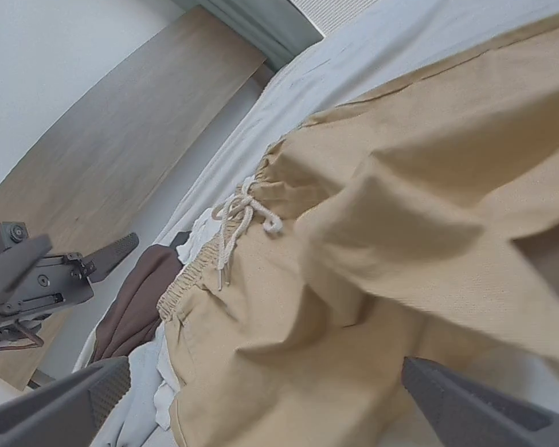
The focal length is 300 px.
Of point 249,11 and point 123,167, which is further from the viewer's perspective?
point 249,11

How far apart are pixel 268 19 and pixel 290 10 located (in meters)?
0.097

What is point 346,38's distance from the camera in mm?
750

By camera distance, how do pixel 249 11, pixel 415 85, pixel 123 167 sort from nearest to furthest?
pixel 415 85
pixel 123 167
pixel 249 11

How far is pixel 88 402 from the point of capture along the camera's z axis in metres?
0.065

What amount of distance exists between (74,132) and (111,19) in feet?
1.792

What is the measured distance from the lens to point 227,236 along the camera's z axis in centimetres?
30.2

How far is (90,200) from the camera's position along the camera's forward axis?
2.590 ft

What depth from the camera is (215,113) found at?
1.042 m

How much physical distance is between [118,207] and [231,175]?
42.8cm

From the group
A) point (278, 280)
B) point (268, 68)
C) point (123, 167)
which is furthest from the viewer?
point (268, 68)

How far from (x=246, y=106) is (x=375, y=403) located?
1.234 metres

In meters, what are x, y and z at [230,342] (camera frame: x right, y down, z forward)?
(-0.043, 0.105, 0.250)

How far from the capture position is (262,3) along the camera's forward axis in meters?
0.967

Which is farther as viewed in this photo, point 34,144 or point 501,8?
point 34,144

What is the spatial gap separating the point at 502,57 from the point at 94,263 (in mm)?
426

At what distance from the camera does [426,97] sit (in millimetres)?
271

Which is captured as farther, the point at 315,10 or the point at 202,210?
the point at 315,10

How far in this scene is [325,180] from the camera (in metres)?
0.209

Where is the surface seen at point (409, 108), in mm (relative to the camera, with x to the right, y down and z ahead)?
(137, -119, 285)

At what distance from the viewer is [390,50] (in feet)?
1.350

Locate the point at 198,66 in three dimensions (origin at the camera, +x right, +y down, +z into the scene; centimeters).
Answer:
(-30.7, -60.0, 103.0)

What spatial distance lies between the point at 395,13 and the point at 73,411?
0.785 metres
